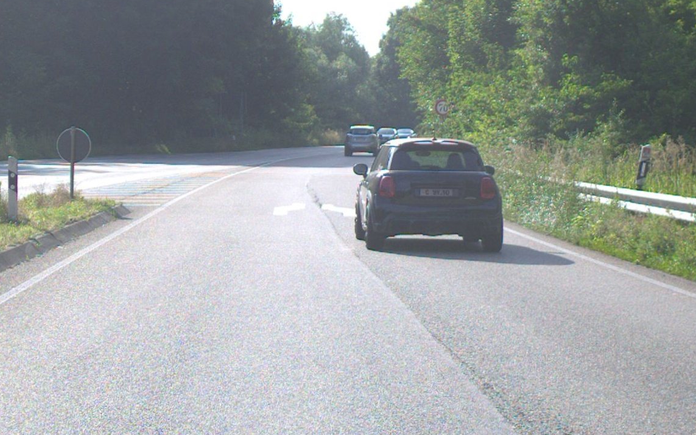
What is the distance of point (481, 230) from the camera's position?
83.3 feet

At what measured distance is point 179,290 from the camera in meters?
19.8

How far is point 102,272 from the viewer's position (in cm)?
2217

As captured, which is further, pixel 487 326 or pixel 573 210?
pixel 573 210

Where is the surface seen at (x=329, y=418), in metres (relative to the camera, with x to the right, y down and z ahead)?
(-0.11, 1.09, 11.43)

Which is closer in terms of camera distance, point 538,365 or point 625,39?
point 538,365

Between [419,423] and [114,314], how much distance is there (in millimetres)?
6399

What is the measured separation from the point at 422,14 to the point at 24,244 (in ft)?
173

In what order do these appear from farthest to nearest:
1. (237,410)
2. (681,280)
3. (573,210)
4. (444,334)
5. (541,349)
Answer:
1. (573,210)
2. (681,280)
3. (444,334)
4. (541,349)
5. (237,410)

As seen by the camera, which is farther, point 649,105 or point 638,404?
point 649,105

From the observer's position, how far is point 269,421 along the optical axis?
11.2 meters

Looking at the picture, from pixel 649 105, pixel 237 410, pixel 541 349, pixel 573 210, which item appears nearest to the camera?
pixel 237 410

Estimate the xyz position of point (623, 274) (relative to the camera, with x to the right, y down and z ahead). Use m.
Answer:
(3.16, 0.64, 24.21)

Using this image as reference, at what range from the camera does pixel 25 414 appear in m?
11.3

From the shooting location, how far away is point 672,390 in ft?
42.6

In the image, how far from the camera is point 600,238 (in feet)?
96.4

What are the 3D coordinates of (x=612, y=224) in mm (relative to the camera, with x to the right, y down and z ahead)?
(3668, 87, 29194)

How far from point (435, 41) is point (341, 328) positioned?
199 feet

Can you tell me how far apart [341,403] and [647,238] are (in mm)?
14793

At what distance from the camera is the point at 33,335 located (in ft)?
50.6

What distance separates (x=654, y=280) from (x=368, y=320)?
21.4 feet

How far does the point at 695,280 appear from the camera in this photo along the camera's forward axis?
22877mm

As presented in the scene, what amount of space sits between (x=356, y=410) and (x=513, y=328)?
5381 mm
